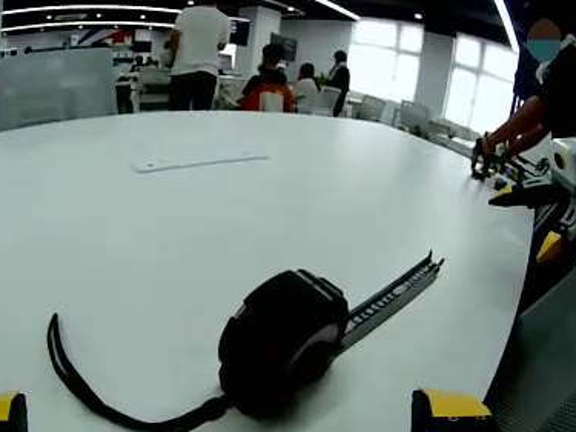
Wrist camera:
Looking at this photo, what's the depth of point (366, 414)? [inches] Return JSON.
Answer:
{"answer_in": 7.7}
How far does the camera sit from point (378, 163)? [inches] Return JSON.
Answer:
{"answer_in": 32.4}
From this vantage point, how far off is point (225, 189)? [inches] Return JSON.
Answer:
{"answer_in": 19.6}
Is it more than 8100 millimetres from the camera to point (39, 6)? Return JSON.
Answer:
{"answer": false}
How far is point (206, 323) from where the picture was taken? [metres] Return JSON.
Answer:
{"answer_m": 0.249}
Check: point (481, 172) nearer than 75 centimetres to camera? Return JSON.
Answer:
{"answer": false}
